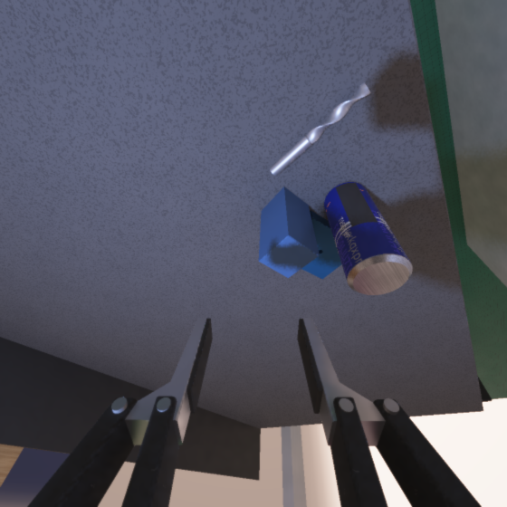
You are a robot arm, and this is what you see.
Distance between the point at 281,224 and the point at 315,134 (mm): 99
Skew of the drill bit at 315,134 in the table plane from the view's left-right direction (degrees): 45
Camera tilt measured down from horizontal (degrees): 46
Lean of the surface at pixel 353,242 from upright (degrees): 0
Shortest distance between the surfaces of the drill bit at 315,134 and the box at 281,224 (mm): 20
